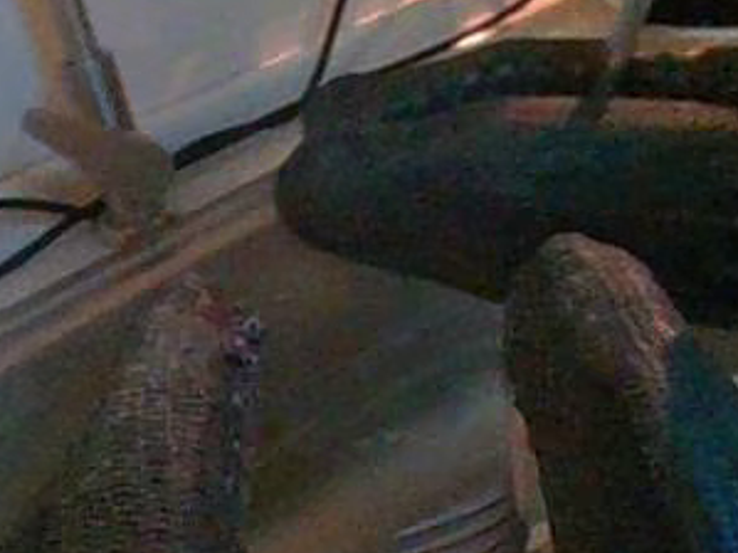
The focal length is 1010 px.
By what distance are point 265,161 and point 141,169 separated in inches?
4.11

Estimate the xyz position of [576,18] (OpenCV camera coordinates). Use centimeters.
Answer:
(13.4, -16.8, 65.9)

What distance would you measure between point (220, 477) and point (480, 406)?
1.669ft

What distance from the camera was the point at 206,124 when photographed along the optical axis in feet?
1.85

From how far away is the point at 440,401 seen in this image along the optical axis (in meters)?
0.57

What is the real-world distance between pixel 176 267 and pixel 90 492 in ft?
1.32

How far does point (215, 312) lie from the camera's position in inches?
3.60

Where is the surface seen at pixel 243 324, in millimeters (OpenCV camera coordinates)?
(-12, 5, 95)

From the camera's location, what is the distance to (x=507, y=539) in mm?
508

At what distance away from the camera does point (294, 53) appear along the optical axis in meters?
0.60

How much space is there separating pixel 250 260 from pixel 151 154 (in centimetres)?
7.2

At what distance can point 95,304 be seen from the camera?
441 mm

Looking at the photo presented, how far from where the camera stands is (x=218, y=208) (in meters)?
0.50

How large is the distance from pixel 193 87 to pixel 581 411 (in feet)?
1.66

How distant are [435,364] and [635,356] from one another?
0.49m

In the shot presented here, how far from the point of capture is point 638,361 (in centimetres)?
7.8

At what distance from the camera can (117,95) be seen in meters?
0.47

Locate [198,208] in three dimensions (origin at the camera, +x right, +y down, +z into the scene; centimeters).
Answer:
(-8.6, -3.4, 50.1)
